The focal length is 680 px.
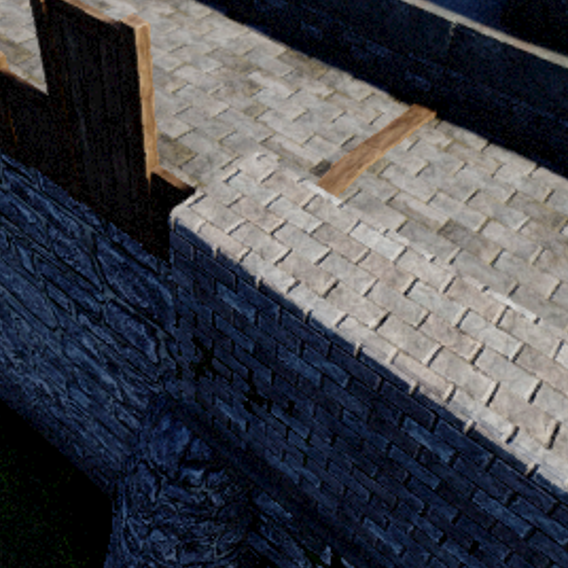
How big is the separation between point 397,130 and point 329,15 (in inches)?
68.5

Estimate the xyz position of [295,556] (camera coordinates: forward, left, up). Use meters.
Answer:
(8.28, -0.16, -3.17)

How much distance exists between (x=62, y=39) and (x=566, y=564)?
193 inches

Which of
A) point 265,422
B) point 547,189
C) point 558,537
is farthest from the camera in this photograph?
point 547,189

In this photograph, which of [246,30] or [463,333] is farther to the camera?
[246,30]

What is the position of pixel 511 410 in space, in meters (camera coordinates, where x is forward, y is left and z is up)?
(3.86, -1.29, -0.70)

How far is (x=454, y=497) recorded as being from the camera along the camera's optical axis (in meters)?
4.36

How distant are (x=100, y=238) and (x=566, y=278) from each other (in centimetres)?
442

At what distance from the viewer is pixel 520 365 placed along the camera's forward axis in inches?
160

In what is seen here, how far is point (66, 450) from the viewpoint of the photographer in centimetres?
1286

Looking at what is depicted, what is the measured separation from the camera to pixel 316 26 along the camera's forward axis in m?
7.93

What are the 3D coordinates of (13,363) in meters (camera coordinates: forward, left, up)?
(11.78, 4.55, -1.30)

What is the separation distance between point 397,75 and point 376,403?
4600 mm

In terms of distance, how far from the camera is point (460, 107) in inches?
289

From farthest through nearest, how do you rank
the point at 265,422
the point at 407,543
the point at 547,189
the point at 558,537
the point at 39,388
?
the point at 39,388 > the point at 547,189 > the point at 265,422 > the point at 407,543 > the point at 558,537

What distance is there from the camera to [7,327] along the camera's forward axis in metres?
10.8

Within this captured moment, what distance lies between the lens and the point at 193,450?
7757 mm

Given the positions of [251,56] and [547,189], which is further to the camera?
[251,56]

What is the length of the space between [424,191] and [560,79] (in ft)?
5.69

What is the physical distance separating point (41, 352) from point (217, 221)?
21.9ft

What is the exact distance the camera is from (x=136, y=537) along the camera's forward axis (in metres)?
8.67

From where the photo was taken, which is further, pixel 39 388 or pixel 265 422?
pixel 39 388

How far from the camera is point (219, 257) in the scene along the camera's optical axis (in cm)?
457
